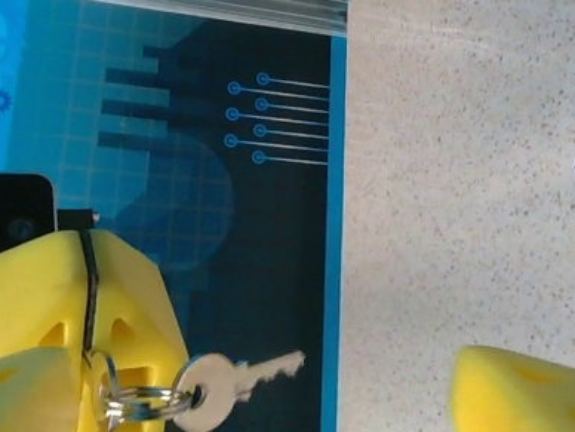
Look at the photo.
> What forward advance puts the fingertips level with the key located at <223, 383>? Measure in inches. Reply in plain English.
Projected onto the approach axis, the distance from the fingertips to the key located at <223, 383> comes to 0.9 inches.
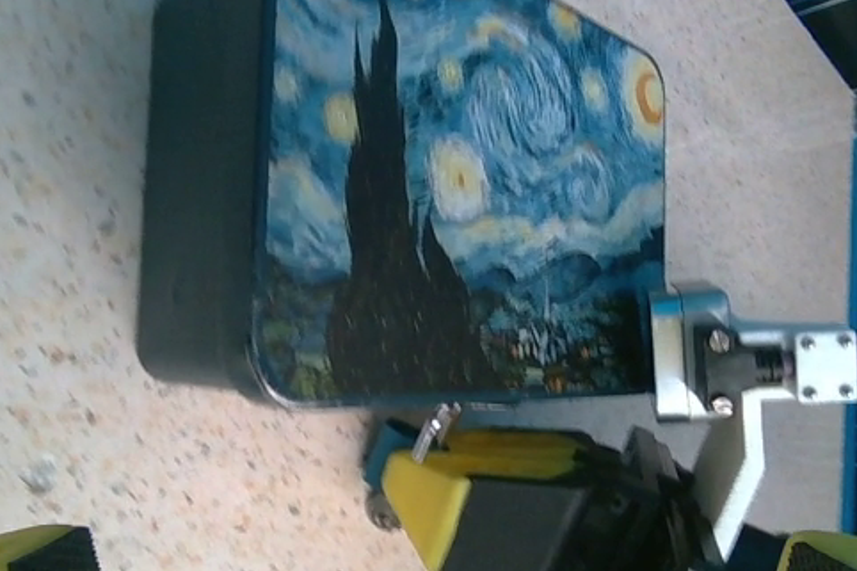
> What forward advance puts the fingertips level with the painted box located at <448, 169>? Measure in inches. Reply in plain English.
Projected onto the approach axis, the distance from the fingertips to the painted box located at <448, 169> comes to 4.6 inches.
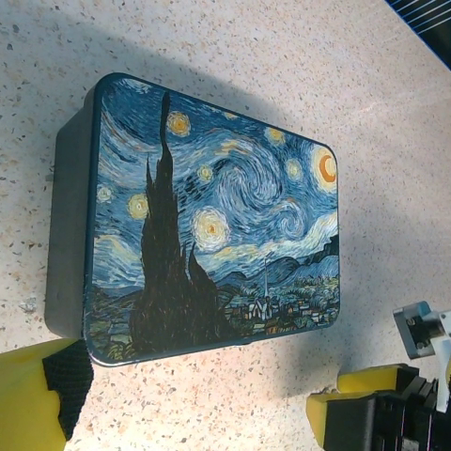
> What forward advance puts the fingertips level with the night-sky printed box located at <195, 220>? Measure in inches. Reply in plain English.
Projected onto the approach axis, the distance from the fingertips to the night-sky printed box located at <195, 220> comes to 3.8 inches.
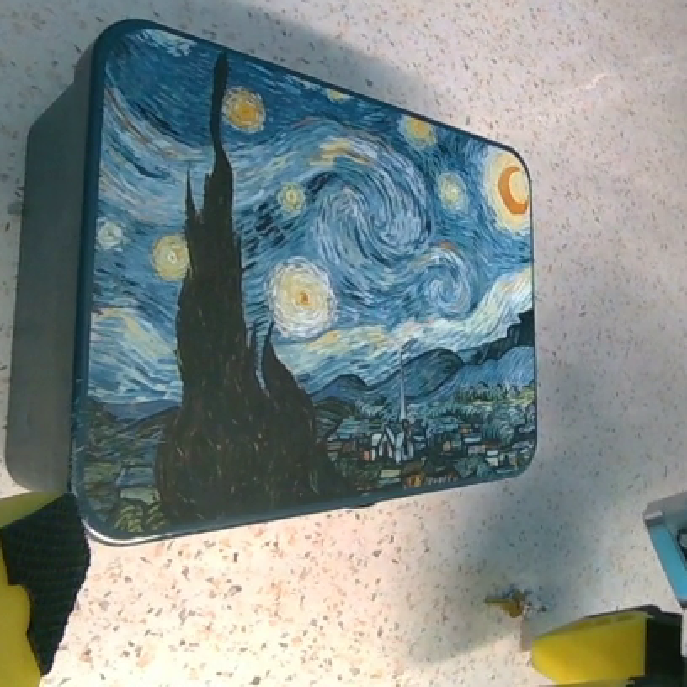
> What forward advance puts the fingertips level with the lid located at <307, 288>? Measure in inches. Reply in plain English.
Projected onto the approach axis, the distance from the fingertips to the lid located at <307, 288> comes to 4.0 inches.
